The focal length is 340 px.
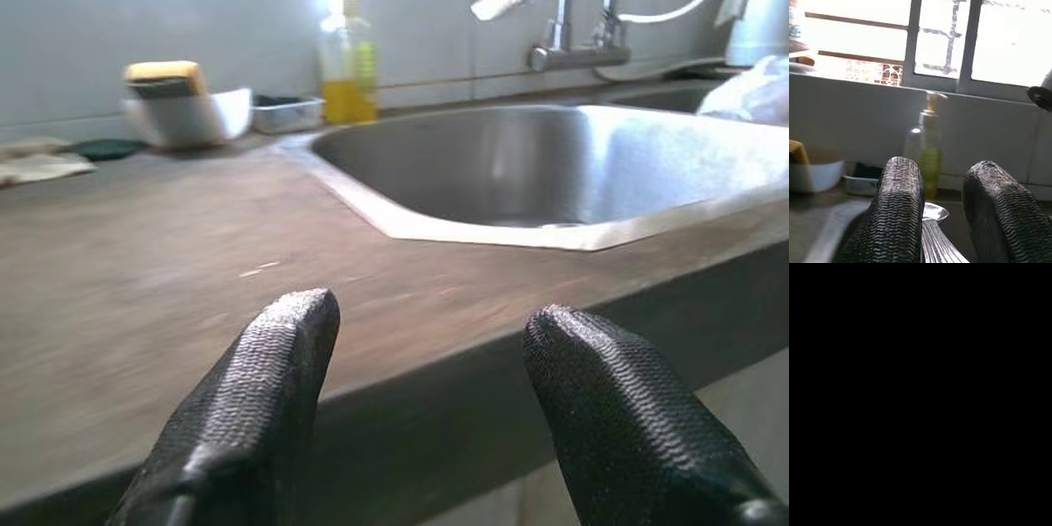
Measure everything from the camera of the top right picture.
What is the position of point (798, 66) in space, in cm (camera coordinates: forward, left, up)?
(81.8, 29.7, 15.8)

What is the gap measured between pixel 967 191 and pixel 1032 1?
77.4 cm

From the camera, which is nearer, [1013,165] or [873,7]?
[1013,165]

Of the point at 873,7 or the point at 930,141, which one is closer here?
the point at 930,141

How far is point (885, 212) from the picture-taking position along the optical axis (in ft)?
0.223

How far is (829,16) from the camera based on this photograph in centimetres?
81.8

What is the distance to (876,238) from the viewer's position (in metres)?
0.061

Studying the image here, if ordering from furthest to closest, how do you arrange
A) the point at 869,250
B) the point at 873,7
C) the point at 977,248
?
the point at 873,7, the point at 977,248, the point at 869,250

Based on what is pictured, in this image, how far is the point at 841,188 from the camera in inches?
23.42

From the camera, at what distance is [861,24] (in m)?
0.812

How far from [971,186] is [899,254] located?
1.69 inches

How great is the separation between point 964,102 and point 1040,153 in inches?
7.30

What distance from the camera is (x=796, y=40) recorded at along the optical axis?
839 mm

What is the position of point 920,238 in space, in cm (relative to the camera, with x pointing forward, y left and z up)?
(6.4, 0.0, -2.1)

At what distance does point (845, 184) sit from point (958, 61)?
0.358m

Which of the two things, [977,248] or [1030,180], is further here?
[1030,180]

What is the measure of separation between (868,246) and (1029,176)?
66.6cm

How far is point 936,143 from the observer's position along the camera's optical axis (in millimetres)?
599

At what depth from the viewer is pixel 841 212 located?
0.499 m

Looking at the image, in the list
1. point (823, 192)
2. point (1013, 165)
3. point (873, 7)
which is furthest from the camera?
point (873, 7)

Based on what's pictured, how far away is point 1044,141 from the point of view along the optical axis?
676 millimetres

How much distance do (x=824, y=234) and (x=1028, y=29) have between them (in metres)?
0.621

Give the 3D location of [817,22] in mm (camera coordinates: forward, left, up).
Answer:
(817, 249, 265)
